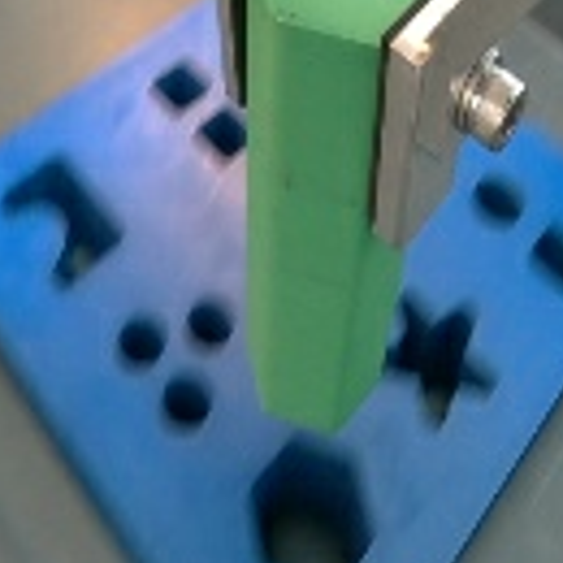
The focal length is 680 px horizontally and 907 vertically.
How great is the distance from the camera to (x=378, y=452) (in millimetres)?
243

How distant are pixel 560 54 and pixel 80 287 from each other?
1.067 feet

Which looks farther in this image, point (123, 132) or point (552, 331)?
point (123, 132)

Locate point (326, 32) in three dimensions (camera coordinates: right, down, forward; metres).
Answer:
(0.008, -0.032, 0.115)

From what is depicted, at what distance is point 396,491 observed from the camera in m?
0.237

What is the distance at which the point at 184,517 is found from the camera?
0.752 ft

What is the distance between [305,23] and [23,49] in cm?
34.0

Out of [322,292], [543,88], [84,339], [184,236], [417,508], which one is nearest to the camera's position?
[322,292]

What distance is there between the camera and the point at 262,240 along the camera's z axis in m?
0.149

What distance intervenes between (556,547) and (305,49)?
229 millimetres

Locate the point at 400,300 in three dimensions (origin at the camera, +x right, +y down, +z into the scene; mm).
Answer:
(50, 6, 281)

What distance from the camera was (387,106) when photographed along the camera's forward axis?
116 millimetres

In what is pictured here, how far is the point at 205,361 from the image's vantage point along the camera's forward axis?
0.257 meters

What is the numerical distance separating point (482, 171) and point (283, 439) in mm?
140

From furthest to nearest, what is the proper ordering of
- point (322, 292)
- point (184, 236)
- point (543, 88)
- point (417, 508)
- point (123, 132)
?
1. point (543, 88)
2. point (123, 132)
3. point (184, 236)
4. point (417, 508)
5. point (322, 292)

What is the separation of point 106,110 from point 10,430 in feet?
0.381

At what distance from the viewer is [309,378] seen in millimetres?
168

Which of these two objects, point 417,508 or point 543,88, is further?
point 543,88

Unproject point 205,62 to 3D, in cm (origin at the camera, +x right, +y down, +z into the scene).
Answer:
(-3.7, -8.2, 33.6)

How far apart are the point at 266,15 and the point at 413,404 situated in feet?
0.523

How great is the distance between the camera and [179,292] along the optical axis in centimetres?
27.1

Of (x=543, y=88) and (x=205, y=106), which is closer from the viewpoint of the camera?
(x=205, y=106)

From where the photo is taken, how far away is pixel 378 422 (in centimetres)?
24.9
